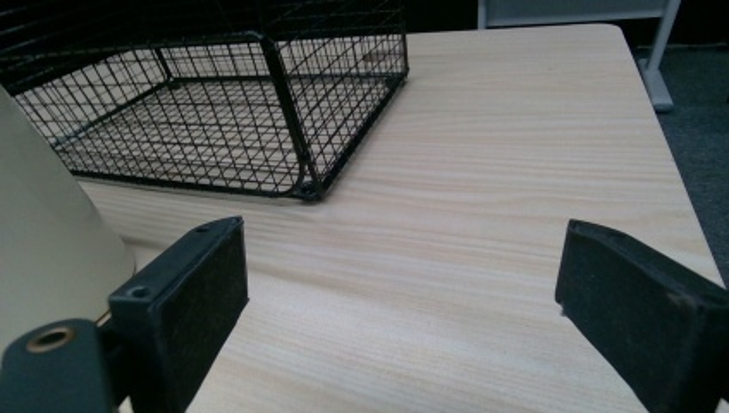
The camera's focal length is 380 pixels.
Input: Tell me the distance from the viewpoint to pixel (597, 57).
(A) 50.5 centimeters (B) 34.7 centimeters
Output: B
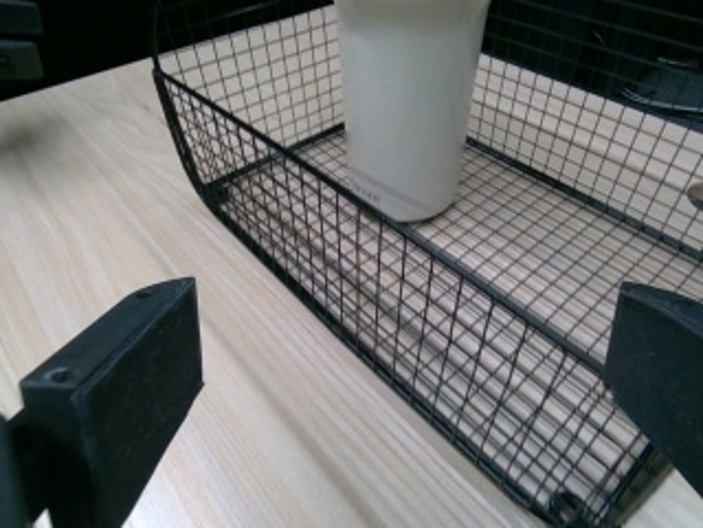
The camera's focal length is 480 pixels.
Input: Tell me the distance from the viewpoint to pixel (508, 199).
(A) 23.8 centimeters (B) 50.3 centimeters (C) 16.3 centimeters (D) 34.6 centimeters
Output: D
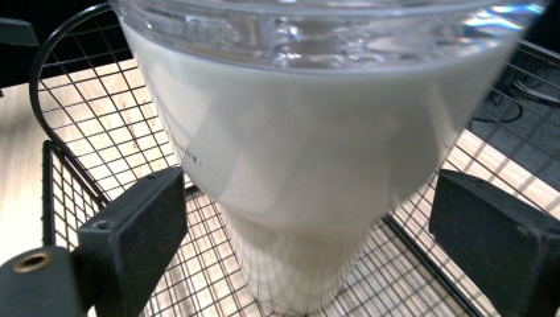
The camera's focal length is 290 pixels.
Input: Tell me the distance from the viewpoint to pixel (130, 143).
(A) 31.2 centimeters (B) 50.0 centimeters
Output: A
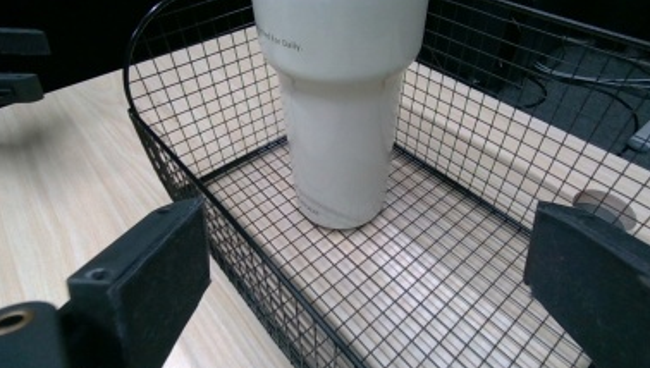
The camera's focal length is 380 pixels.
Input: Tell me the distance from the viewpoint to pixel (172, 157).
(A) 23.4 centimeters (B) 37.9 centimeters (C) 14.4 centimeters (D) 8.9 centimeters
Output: A
